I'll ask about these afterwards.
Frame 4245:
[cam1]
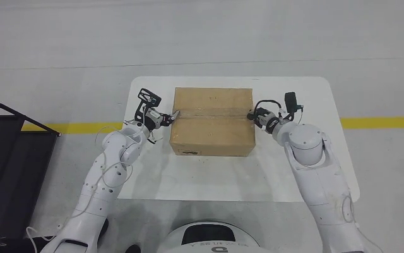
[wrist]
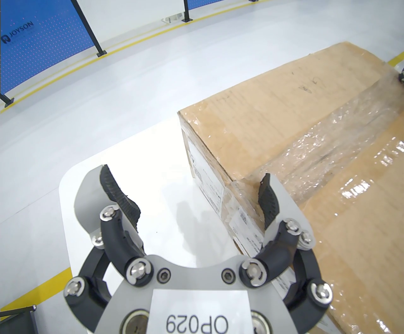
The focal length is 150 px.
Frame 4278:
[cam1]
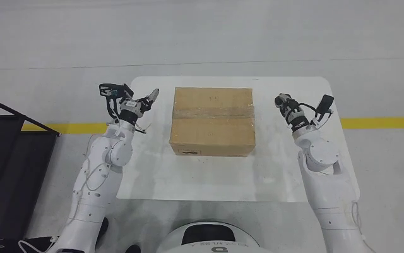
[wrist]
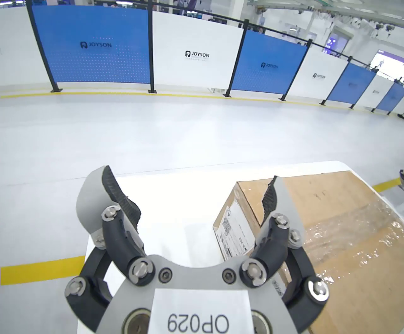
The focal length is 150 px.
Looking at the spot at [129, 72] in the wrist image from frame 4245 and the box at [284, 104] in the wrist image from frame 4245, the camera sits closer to the box at [284, 104] in the wrist image from frame 4245.
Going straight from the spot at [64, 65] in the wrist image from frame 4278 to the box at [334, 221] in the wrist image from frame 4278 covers 3051 mm.
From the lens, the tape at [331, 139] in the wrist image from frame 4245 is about 134 mm away.
